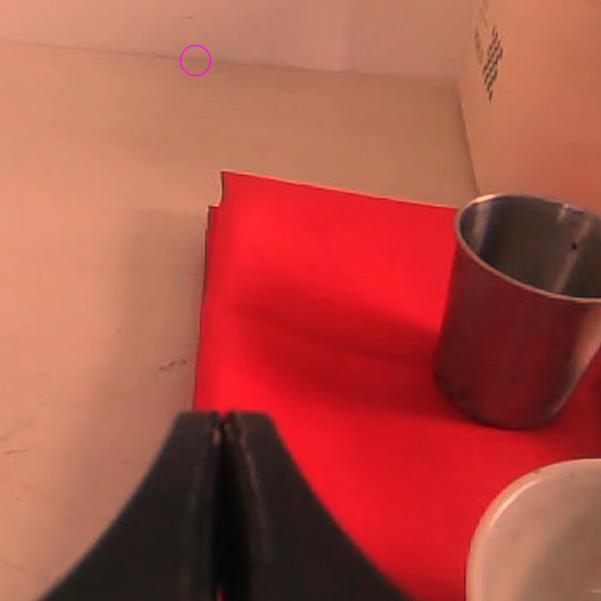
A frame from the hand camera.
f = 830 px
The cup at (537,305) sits 9 inches from the gripper's fingertips.
